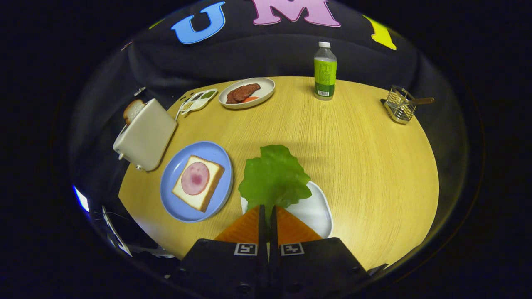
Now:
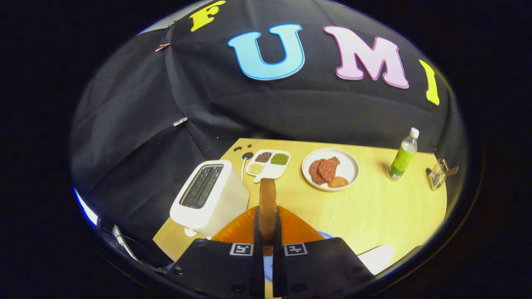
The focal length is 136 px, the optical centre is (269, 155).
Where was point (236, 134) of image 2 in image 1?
[184, 88]
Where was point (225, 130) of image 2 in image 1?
[175, 88]
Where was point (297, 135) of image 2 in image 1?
[230, 77]
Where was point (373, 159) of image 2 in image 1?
[302, 84]
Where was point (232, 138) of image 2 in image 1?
[183, 94]
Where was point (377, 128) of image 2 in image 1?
[308, 59]
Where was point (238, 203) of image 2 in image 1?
[161, 129]
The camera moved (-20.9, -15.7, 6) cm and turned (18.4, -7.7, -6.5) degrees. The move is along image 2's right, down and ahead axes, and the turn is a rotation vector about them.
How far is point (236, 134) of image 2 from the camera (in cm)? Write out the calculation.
Same point in image 1: (184, 88)
Lens distortion: too large to triangulate
Depth: about 81.9 cm
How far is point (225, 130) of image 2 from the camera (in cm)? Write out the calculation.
Same point in image 1: (175, 88)
Lens distortion: too large to triangulate
Depth: about 82.4 cm
